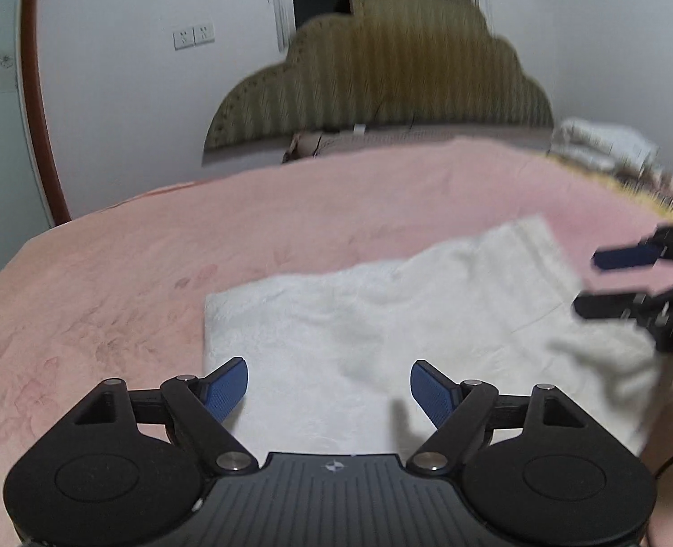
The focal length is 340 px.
Query: What distance is the pink bed cover at (157,253) from the camera at?
Result: about 38 centimeters
Query: How far is pixel (220,101) to the pink bed cover at (157,253)?
Result: about 109 centimeters
Query: What's the straight distance from the olive scalloped headboard at (382,74) over to pixel (268,132)?
Result: about 57 centimeters
